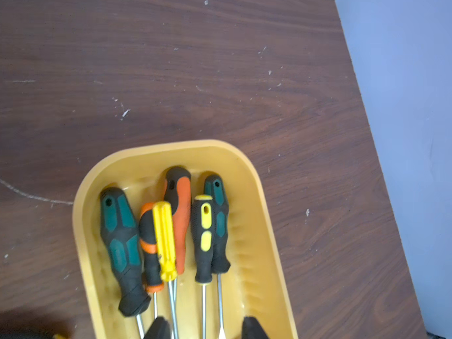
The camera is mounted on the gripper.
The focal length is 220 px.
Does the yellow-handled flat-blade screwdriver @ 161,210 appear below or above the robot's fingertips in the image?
above
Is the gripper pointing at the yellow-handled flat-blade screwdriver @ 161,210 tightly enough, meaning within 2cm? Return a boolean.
false
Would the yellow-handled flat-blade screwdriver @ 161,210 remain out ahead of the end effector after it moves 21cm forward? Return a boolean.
false
